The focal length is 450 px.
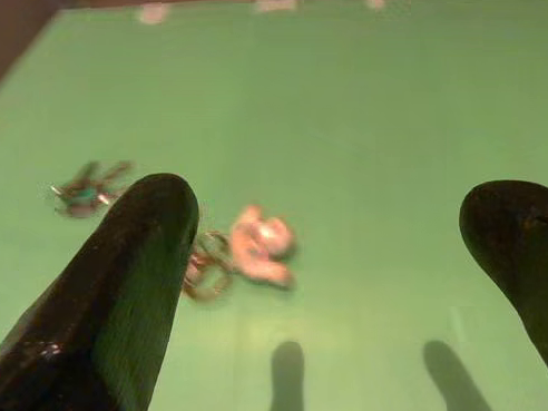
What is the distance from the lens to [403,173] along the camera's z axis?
0.944ft

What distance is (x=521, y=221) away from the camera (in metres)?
0.08

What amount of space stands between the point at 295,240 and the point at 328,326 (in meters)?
0.06

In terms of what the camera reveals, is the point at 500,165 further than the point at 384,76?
No

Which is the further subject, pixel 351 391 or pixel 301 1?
pixel 301 1

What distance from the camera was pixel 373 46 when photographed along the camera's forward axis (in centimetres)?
39.9

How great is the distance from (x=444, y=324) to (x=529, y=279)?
0.15m

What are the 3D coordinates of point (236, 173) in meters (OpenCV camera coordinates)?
(-0.025, -0.022, 0.302)

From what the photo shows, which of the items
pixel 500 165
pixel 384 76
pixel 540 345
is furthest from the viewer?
pixel 384 76

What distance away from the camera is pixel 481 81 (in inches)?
13.78

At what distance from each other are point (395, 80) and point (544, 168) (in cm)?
13.4

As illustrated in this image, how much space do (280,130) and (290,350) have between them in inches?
6.52

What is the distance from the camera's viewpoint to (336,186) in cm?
28.5

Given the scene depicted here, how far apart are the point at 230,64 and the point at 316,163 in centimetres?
15.3

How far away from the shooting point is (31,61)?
1.420 feet

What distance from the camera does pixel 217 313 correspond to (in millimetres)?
233

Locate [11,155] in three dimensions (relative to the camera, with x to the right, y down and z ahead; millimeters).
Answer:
(-190, -37, 338)

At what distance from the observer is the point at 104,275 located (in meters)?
0.07

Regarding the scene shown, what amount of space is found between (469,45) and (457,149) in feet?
0.49

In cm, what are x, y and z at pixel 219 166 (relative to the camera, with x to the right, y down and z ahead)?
(-3.6, -2.7, 30.8)

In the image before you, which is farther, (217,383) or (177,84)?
(177,84)

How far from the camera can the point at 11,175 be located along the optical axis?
0.32m

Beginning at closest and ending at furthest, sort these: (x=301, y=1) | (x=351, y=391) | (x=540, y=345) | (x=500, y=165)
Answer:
(x=540, y=345) → (x=351, y=391) → (x=500, y=165) → (x=301, y=1)
